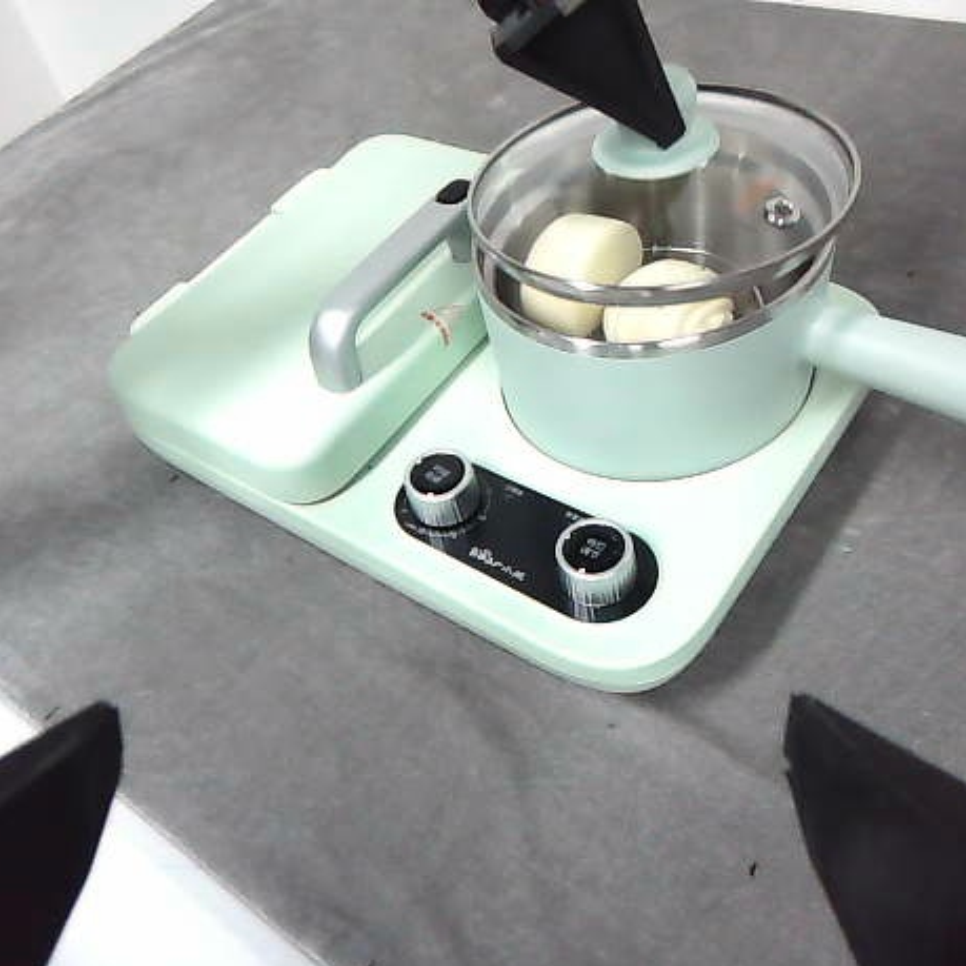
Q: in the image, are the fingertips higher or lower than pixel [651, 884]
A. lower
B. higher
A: B.
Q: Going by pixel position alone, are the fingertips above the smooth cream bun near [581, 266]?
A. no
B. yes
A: A.
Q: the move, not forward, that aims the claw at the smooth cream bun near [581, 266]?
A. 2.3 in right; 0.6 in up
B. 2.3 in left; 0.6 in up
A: A.
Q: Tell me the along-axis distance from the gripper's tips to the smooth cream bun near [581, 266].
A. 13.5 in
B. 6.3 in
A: A.
